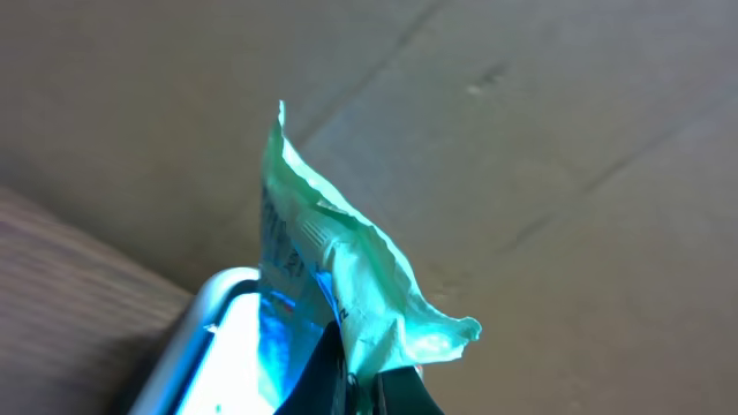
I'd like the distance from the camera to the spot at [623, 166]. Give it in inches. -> 8.6in.
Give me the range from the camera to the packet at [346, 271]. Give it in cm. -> Approximately 8.3cm.
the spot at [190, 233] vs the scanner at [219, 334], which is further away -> The spot at [190, 233] is more distant.
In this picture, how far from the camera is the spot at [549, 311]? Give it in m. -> The camera is 0.273m from the spot at [549, 311].
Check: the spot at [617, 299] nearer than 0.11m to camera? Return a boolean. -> false
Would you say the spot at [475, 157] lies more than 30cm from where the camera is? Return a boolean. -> false
